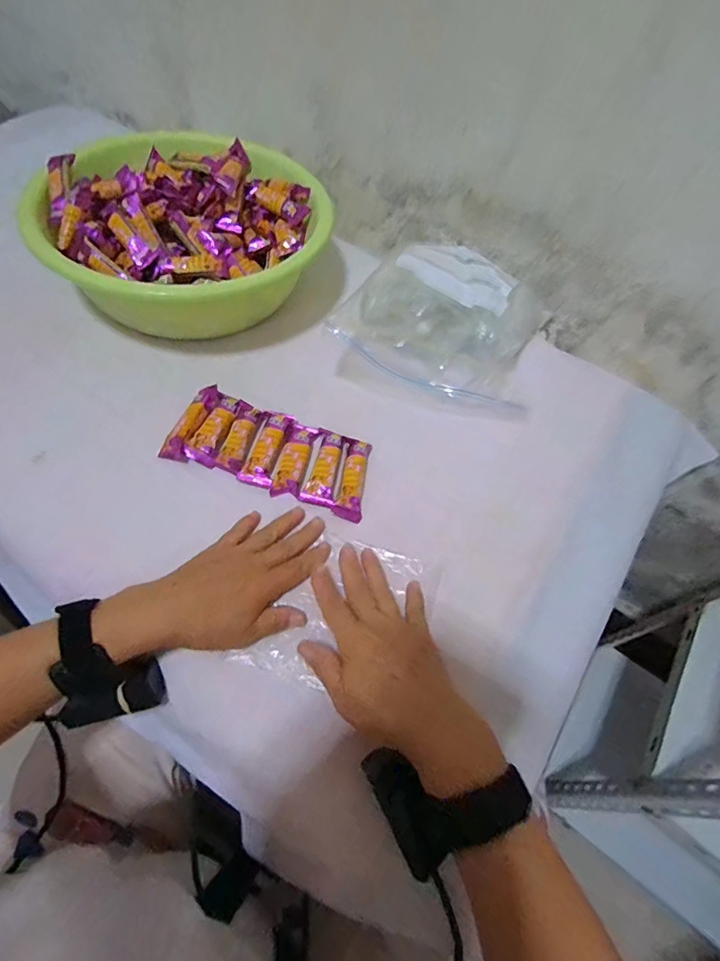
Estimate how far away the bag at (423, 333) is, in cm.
54.0
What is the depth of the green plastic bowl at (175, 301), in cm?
56.1
